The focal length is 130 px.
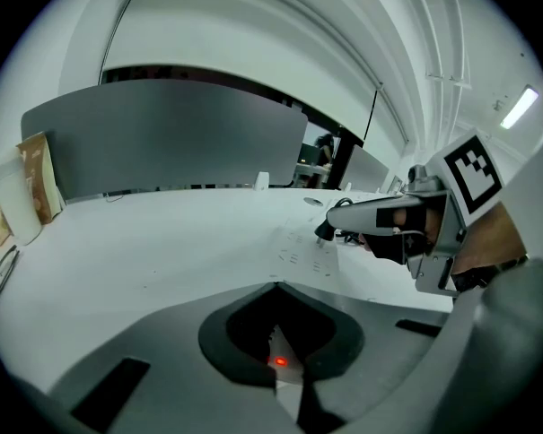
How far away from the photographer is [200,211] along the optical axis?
0.25m

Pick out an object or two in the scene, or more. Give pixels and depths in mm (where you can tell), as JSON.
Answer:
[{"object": "red switch light", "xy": [278, 360]}, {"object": "grey divider", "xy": [170, 134], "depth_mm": 221}]

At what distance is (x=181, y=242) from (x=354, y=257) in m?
0.29

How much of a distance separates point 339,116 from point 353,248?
95.1 cm

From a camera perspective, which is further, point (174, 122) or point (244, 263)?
point (174, 122)

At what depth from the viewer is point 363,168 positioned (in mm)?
672

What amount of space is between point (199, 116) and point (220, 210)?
0.691ft

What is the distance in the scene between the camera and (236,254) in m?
0.18

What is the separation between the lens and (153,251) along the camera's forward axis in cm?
14.5

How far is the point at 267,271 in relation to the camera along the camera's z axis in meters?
0.16

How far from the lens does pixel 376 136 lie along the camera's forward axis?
3.549 feet

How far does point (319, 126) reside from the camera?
2.591 feet

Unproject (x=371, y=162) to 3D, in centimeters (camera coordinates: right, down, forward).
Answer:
(61.0, -33.7, 69.2)

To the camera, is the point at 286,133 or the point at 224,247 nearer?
the point at 224,247

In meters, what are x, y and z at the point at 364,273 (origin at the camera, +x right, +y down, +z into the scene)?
(0.160, 0.098, 0.195)

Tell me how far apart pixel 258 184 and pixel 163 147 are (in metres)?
0.26

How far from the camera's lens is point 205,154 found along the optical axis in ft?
0.93

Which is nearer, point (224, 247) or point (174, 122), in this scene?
point (224, 247)
